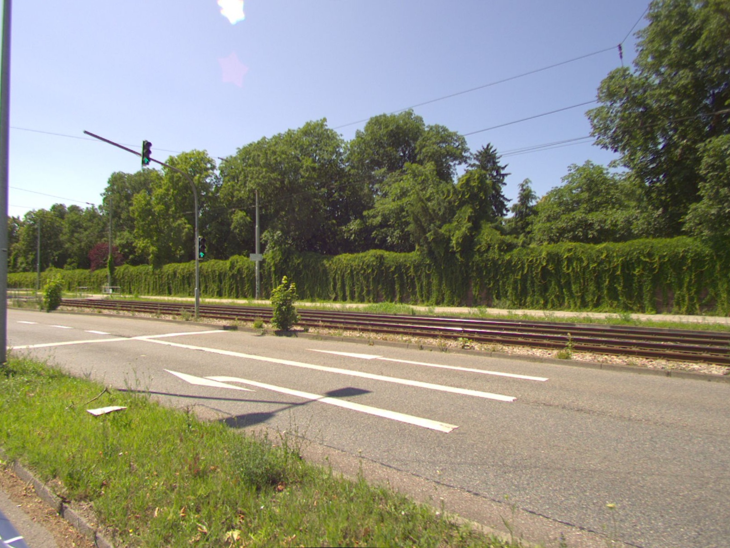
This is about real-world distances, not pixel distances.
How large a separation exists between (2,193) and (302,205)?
967 inches

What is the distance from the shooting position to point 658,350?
9454 mm

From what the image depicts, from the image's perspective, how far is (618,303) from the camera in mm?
19573

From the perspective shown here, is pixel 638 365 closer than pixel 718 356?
Yes

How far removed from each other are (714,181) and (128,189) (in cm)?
5854

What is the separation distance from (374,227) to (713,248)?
878 inches

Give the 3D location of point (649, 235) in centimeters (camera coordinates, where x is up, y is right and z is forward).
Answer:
(172, 1310, 2191)

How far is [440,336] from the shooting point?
12410mm

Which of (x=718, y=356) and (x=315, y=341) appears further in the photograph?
(x=315, y=341)

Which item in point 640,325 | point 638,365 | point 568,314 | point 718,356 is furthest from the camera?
point 568,314

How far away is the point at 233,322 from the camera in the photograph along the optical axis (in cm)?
1804

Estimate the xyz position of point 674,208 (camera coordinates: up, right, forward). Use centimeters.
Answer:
(317, 1532, 2359)

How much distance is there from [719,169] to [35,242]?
90.3 metres

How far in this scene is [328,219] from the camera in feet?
121

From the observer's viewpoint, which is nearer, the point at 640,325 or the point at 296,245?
the point at 640,325

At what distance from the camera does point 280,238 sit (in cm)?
3476

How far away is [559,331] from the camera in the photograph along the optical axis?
44.1 feet

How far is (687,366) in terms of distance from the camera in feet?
26.0

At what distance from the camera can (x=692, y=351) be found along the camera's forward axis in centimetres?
1037

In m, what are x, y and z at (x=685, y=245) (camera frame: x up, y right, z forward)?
(1.05, 12.26, 18.29)

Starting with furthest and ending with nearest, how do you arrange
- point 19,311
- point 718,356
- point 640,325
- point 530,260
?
point 19,311
point 530,260
point 640,325
point 718,356

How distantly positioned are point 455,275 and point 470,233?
2232 millimetres

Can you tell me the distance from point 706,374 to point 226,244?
41.7 m
